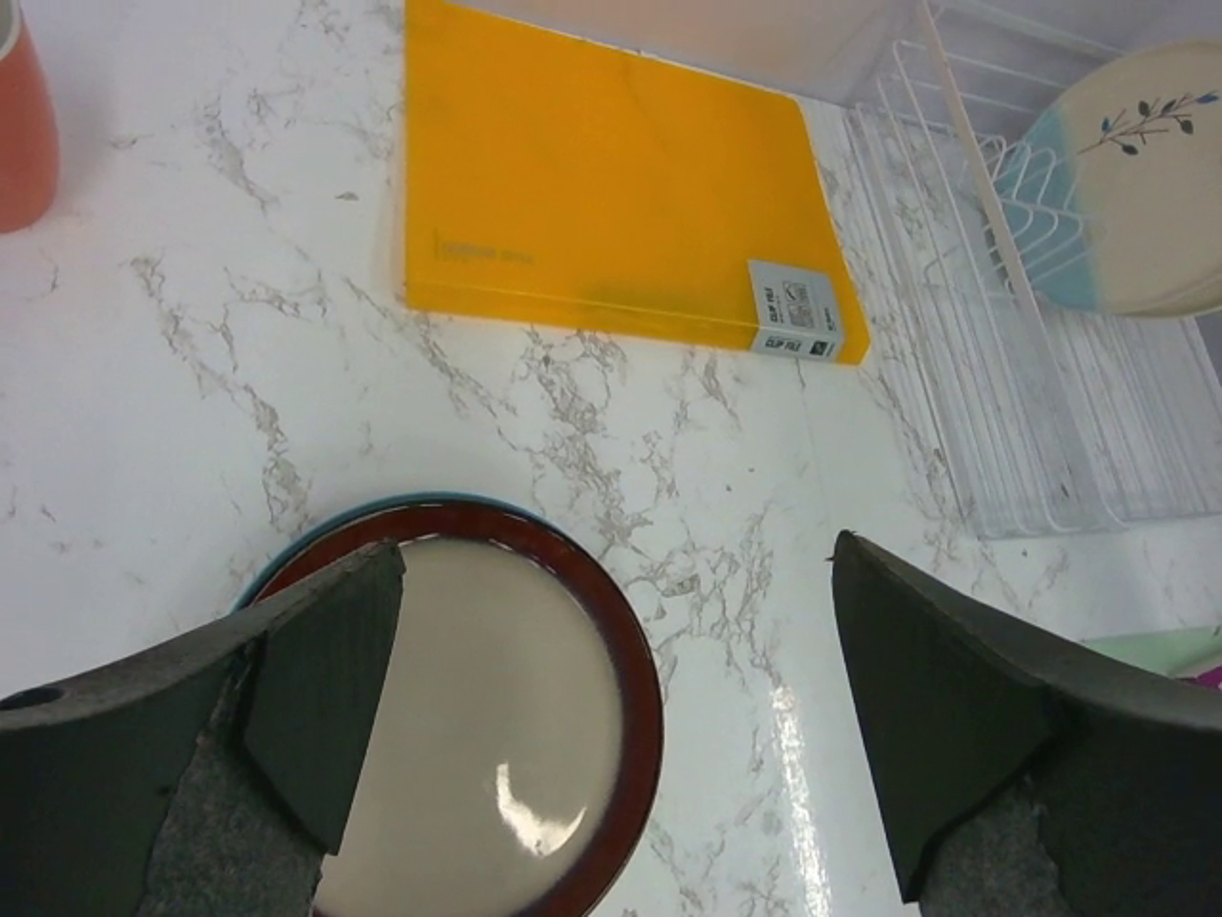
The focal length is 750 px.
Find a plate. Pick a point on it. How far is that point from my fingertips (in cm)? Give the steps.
Where the fingertips would meet: at (613, 555), depth ≈ 14.9 cm
Plate: at (1114, 180), depth ≈ 57.6 cm
Forward = object depth − fingertip depth = 57.6 − 14.9 = 42.7 cm
Right of the fingertips ≈ 38.6 cm
Down from the fingertips ≈ -23.7 cm
Straight-line distance = √(forward² + right² + down²) = √(42.7² + 38.6² + (-23.7)²) = 62.2 cm
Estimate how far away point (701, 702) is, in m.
0.409
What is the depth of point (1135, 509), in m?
0.613
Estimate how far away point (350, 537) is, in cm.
33.9
